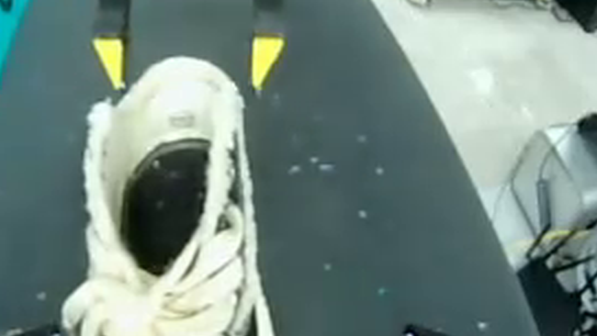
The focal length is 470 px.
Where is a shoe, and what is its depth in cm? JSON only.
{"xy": [165, 319], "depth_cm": 17.9}
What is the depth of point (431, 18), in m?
1.627
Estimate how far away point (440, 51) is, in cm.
150.3
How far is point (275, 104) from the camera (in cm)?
35.3
